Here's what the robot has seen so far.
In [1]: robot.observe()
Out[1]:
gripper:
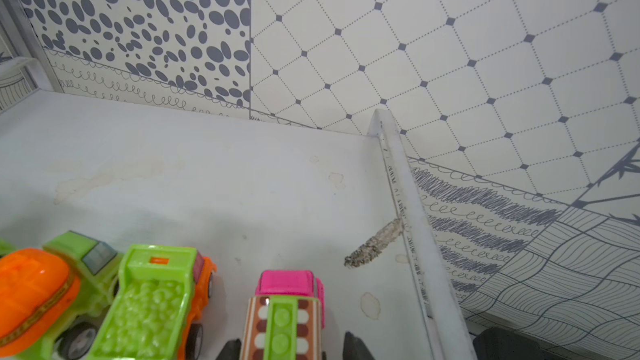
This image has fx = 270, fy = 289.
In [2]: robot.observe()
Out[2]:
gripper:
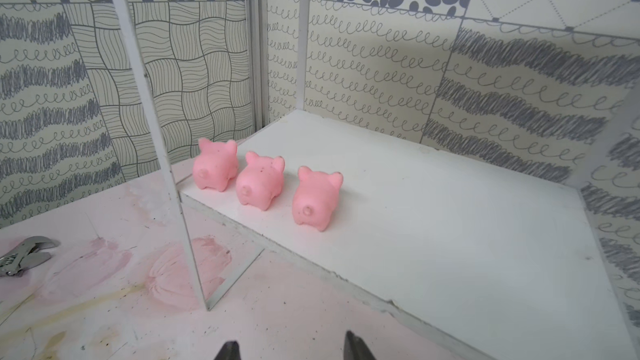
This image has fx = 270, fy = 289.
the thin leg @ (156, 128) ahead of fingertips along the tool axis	5 in
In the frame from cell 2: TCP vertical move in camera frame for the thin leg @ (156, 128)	Up
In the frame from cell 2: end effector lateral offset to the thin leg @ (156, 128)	4 in left
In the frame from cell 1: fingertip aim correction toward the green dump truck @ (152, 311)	2 in left; 1 in up
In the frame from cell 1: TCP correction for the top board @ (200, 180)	2 in left; 1 in up
